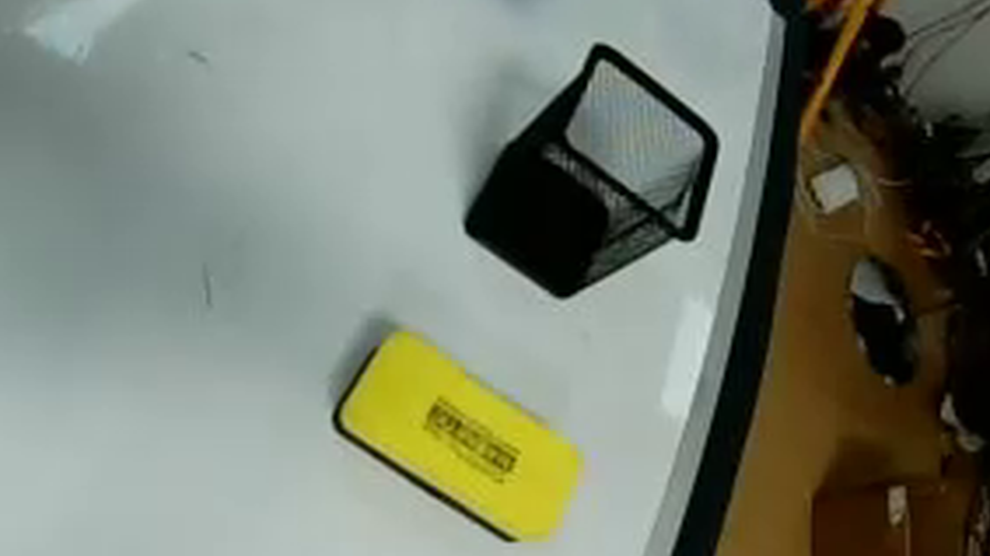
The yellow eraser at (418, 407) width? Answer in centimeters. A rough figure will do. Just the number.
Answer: 5
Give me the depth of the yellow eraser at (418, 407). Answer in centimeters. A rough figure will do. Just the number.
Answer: 32
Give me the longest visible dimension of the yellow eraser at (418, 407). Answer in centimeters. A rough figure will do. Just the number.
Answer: 11
